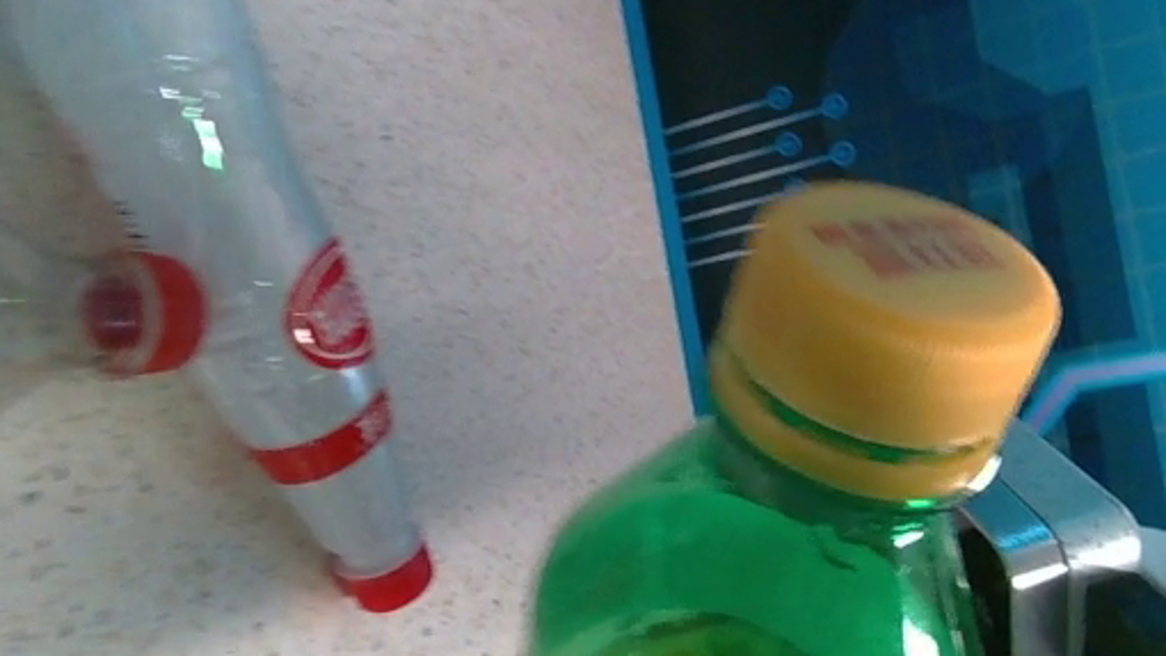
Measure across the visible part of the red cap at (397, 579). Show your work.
True size ~ 3.1 cm
Edges: (338, 586), (431, 576)
Size in the image = sqrt((431 - 338)**2 + (586 - 576)**2) = 94 px
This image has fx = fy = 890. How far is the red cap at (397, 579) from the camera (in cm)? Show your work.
Depth = focal length * true size / size in the image = 890 * 3.1 / 94 = 29.4 cm
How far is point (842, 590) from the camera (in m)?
0.094
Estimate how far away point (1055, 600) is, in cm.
13.9
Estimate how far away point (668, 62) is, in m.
0.721
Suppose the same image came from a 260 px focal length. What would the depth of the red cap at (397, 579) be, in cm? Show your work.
Depth = focal length * true size / size in the image = 260 * 3.1 / 94 = 8.6 cm
